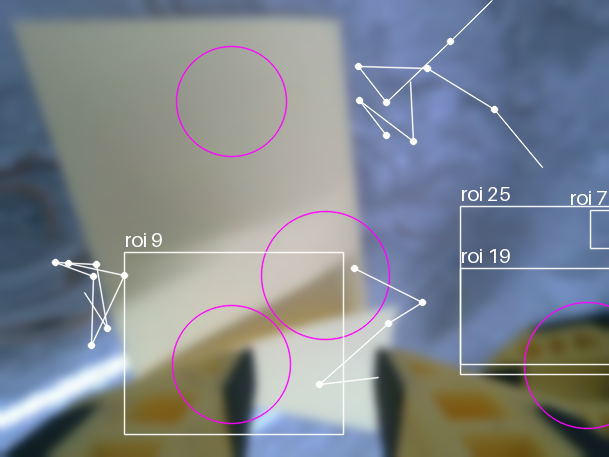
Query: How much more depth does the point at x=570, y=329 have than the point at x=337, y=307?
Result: 0.024 meters
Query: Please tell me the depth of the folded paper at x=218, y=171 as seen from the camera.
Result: 0.117 meters
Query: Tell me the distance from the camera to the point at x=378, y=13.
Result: 0.141 meters
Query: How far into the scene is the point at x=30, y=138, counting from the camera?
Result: 0.088 meters
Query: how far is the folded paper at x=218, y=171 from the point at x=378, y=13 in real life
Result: 0.088 meters
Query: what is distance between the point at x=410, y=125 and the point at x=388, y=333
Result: 0.101 meters
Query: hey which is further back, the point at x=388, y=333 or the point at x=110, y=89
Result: The point at x=388, y=333
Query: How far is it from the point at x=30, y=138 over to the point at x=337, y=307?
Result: 0.120 meters
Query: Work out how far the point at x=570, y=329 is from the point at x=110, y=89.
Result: 0.221 meters
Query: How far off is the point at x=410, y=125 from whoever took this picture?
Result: 0.165 meters
